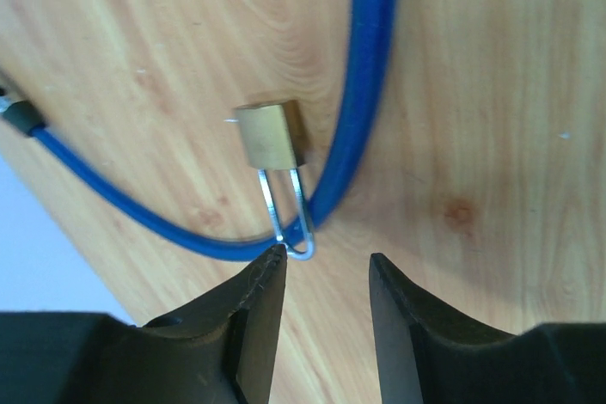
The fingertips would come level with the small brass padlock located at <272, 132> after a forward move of 3.1 cm.
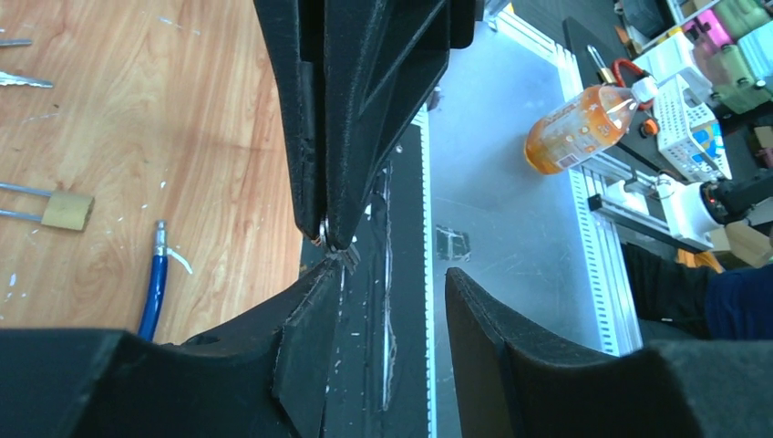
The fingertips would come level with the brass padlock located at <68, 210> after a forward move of 11.7 cm.
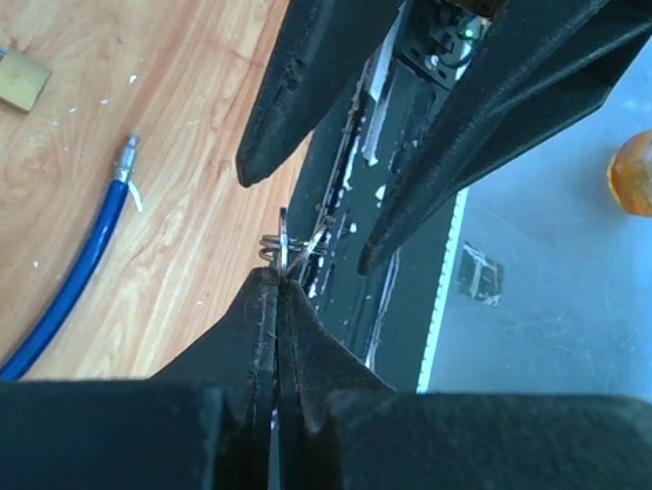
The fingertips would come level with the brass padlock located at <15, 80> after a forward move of 18.7 cm.
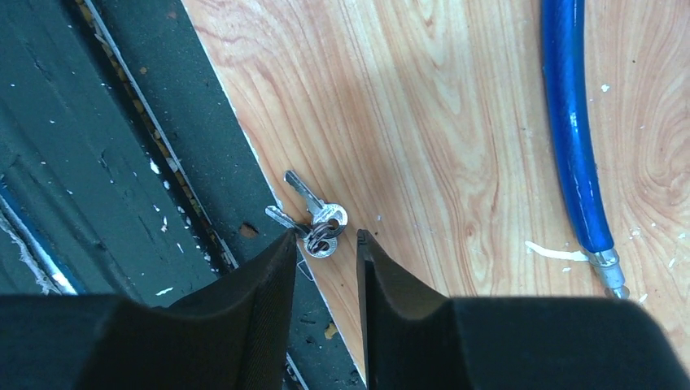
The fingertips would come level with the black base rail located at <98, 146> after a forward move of 2.2 cm.
